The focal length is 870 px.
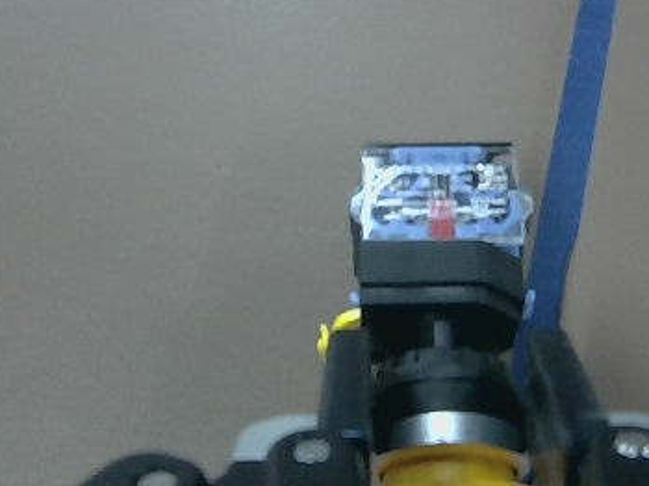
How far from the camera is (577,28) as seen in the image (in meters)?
0.230

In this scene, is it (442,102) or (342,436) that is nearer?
(342,436)

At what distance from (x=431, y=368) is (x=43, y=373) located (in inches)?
4.08

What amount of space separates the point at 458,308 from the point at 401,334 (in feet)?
0.047

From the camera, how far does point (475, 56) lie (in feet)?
0.754

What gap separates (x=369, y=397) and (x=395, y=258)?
5.3 centimetres

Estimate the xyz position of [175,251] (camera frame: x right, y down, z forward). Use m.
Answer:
(-0.036, 0.002, 0.216)

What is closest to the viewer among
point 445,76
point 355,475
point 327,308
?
point 355,475

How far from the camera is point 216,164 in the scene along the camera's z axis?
8.81 inches

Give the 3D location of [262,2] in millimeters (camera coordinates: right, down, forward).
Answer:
(-18, -68, 242)

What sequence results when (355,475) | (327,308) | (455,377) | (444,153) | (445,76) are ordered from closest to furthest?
(355,475)
(455,377)
(444,153)
(327,308)
(445,76)

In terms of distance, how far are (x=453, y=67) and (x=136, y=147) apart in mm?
86

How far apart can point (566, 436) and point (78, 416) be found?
12.4 centimetres

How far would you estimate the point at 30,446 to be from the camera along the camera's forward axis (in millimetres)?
201

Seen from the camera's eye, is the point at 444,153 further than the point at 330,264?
No

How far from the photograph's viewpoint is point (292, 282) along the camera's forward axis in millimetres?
211

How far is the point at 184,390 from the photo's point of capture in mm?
203

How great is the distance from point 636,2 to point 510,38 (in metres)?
0.038

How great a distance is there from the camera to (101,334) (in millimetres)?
210

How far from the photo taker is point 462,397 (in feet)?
0.442

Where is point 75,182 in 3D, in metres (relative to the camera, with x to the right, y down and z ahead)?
(-0.063, -0.016, 0.225)

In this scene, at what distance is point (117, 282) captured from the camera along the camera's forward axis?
0.214m

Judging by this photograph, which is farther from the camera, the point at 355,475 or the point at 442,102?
the point at 442,102
